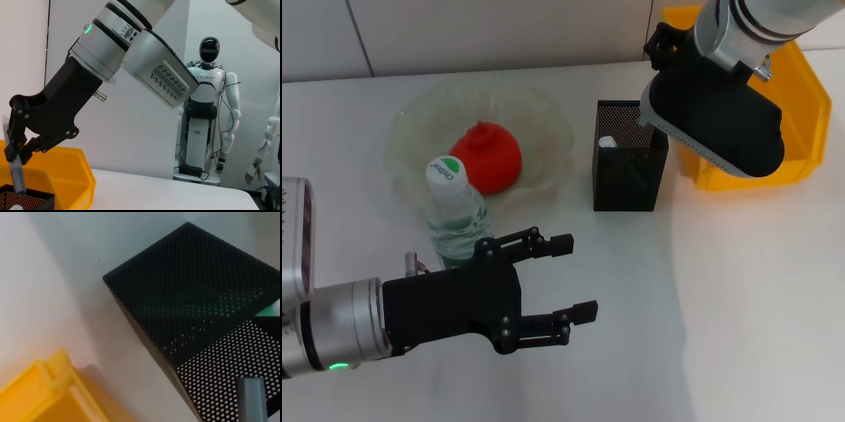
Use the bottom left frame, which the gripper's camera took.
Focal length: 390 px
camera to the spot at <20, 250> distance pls I'd say 0.232 m.
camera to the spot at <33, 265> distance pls I'd say 0.239 m.
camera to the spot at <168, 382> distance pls I'd say 0.327 m.
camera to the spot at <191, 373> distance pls I'd say 0.258 m.
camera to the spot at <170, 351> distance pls I'd say 0.182 m.
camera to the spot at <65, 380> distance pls I'd say 0.212 m.
